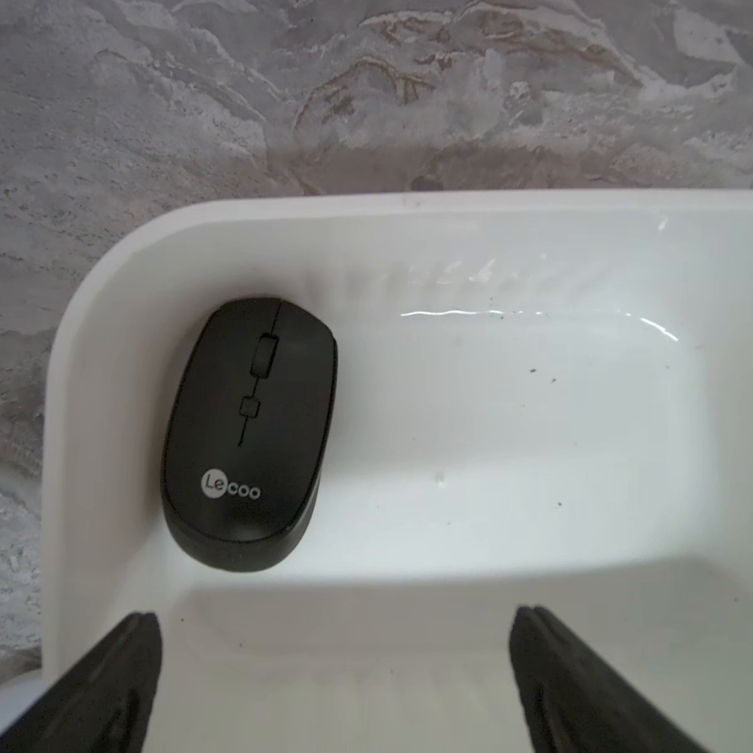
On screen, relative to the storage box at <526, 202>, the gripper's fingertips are lower.
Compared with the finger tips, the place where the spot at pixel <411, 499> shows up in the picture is higher.
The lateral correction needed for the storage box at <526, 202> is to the right.
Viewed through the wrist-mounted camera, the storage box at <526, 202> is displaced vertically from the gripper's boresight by 3 in up.
